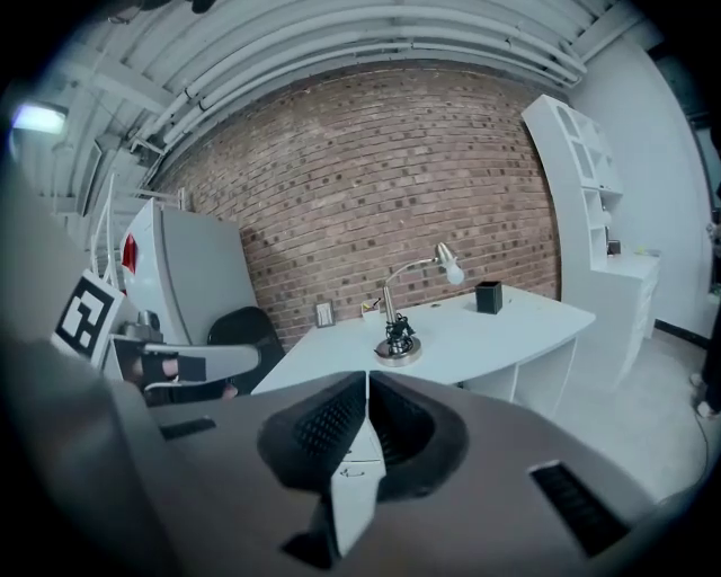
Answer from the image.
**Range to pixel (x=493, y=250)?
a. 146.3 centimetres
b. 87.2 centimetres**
b

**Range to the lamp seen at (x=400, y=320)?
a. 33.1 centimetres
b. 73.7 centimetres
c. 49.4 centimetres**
c

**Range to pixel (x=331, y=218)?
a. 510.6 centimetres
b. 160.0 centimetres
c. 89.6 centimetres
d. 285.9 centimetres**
c

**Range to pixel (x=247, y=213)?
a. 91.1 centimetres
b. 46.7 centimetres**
a

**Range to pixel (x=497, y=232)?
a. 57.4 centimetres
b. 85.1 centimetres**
b

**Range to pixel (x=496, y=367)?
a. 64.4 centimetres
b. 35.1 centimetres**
b

